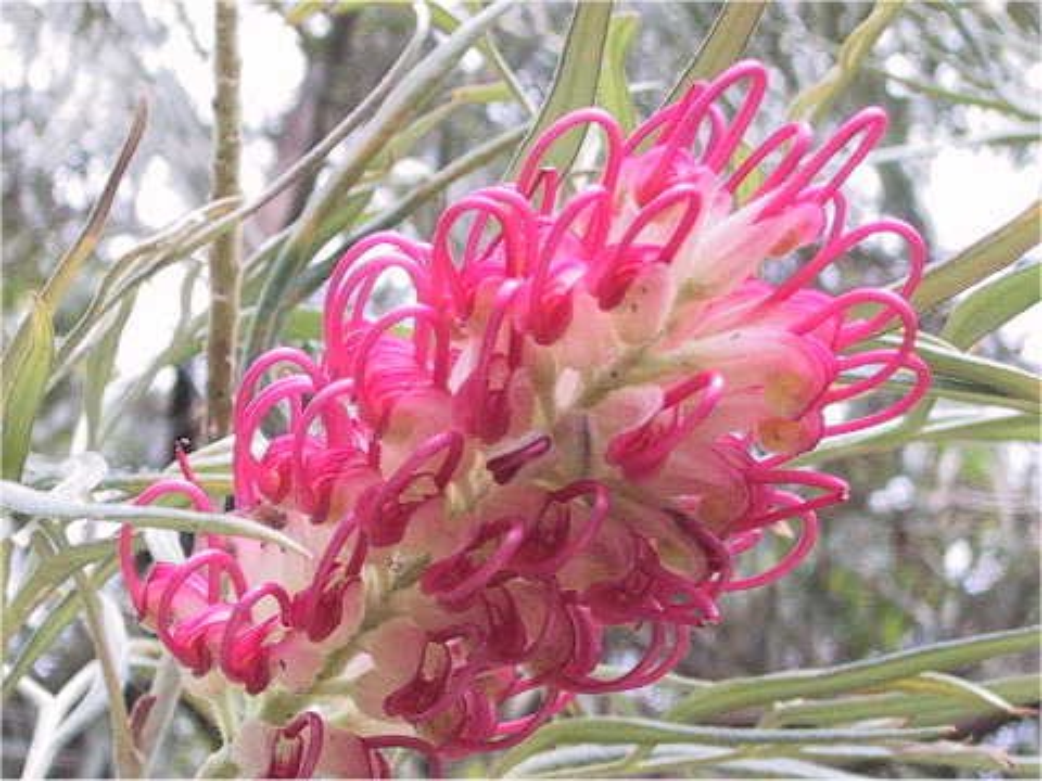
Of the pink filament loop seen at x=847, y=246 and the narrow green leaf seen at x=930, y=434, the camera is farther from the narrow green leaf.
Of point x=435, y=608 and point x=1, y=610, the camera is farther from point x=1, y=610.
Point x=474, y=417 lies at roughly 23.8 cm from the camera.
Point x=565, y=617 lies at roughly 24.7 cm from the camera.
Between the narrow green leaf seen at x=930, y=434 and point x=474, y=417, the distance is 11.2 cm.
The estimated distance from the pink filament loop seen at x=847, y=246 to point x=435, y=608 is 5.8 cm.
